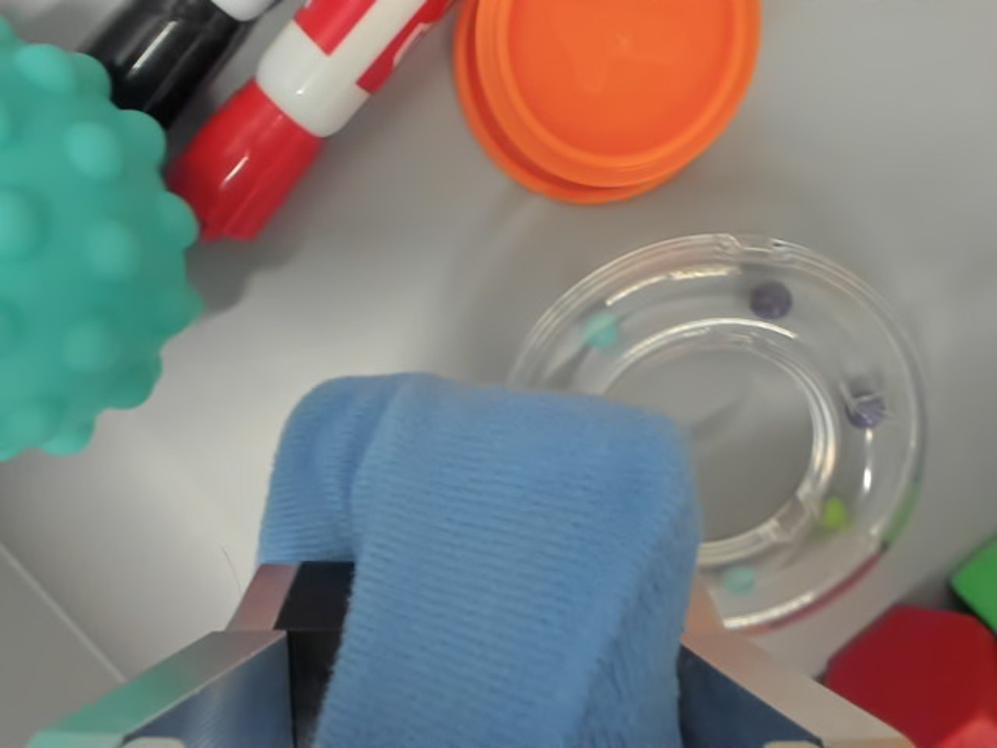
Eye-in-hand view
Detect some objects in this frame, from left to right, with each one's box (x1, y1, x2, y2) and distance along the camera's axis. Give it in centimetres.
- teal spiky ball: [0, 17, 201, 460], 10.8 cm
- black marker: [81, 0, 274, 128], 13.3 cm
- red and white marker: [170, 0, 452, 240], 13.5 cm
- orange plastic lid: [455, 0, 661, 204], 13.0 cm
- orange plastic lid: [474, 0, 760, 187], 11.7 cm
- red block: [826, 608, 997, 748], 16.0 cm

